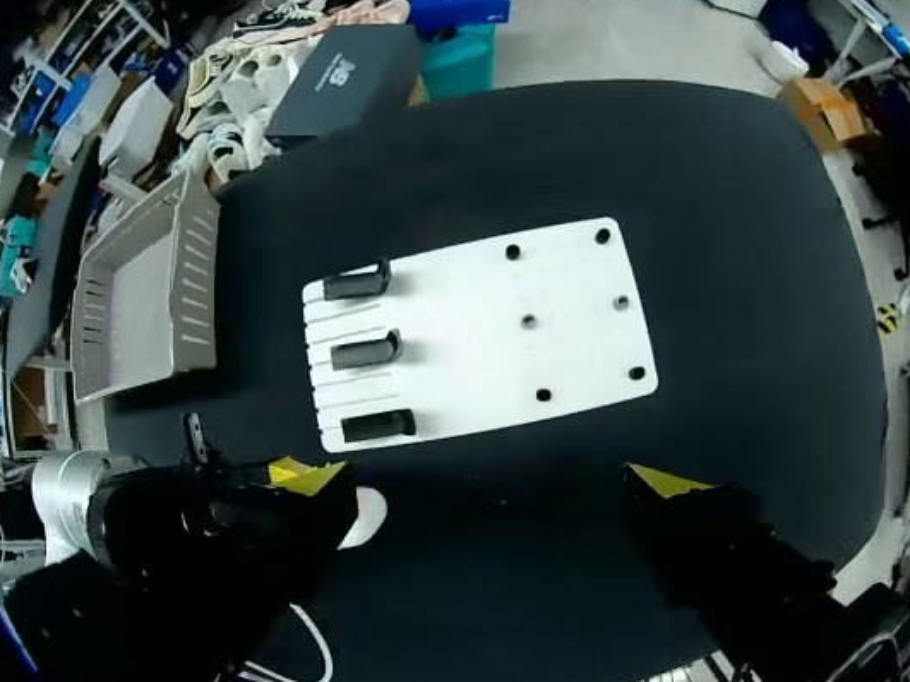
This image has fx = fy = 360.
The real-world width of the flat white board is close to 158 mm.
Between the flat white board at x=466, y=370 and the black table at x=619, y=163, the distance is 251 mm.
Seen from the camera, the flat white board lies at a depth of 294 mm.
